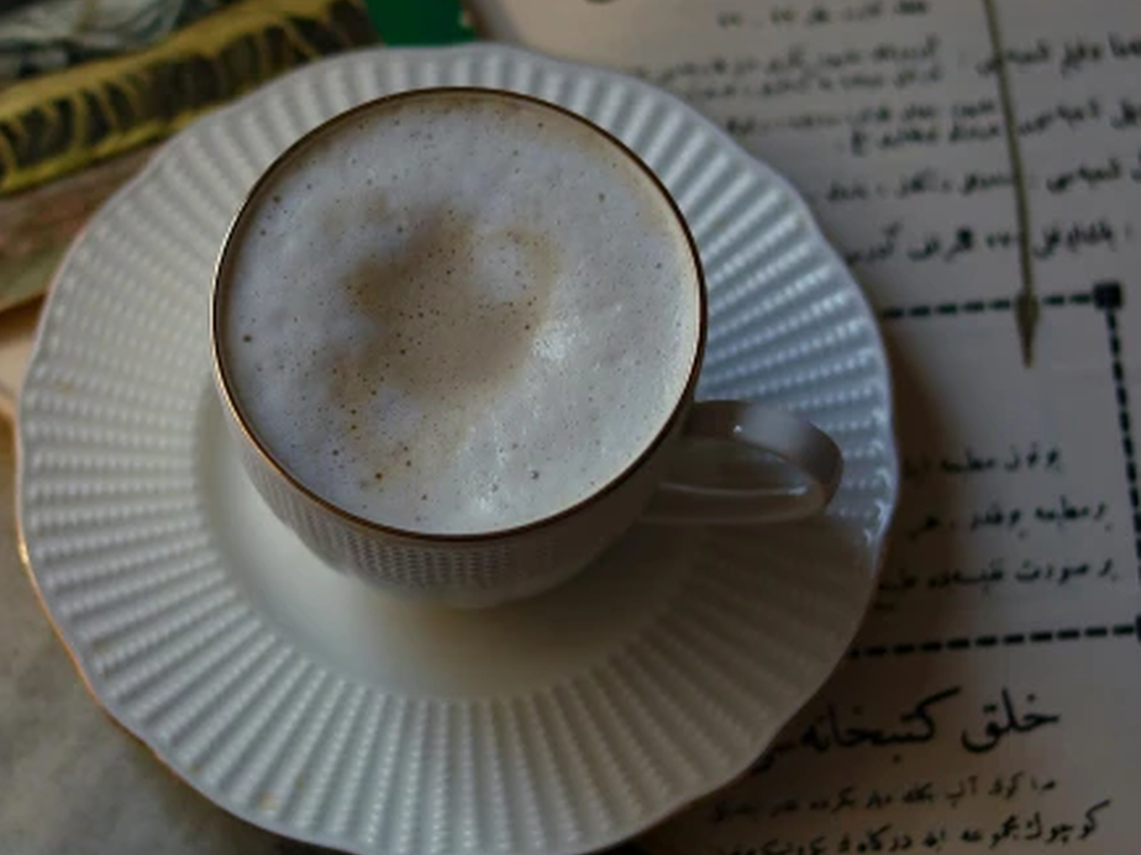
| nearer the camera, the white coffee cup or the flower stem | The white coffee cup |
| the white coffee cup breadth | 82 millimetres |
| the flower stem at <1002, 74> / the white coffee cup at <482, 351> distance | 147 millimetres |
